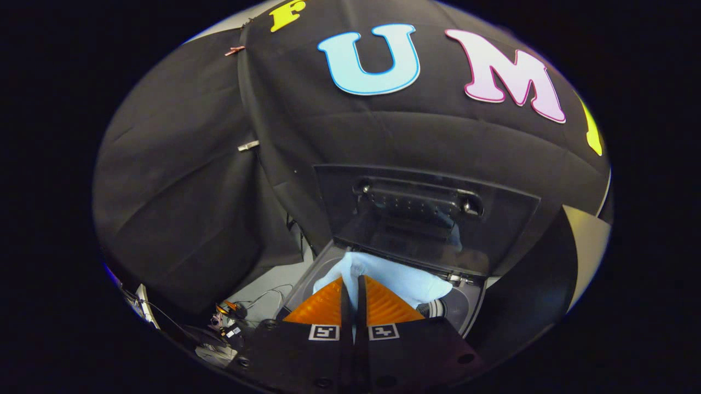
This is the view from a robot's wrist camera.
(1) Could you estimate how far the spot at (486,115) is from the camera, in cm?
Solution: roughly 32.6 cm
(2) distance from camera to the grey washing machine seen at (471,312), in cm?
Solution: roughly 22.5 cm
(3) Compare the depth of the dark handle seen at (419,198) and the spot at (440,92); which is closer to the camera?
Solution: the dark handle seen at (419,198)
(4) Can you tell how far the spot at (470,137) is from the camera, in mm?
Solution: roughly 398 mm
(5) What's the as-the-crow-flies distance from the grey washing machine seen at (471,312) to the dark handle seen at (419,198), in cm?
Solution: roughly 28.2 cm
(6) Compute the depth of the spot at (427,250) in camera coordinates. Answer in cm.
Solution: roughly 29.5 cm
